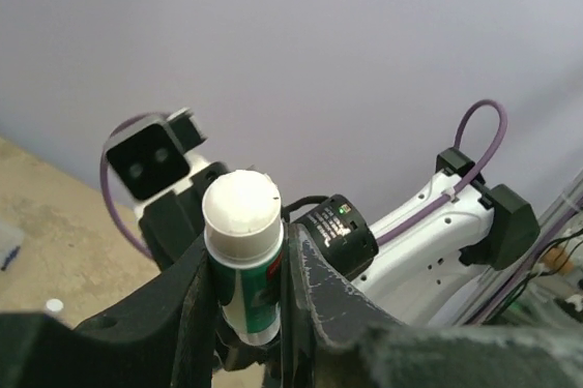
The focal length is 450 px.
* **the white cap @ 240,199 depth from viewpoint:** 4 in.
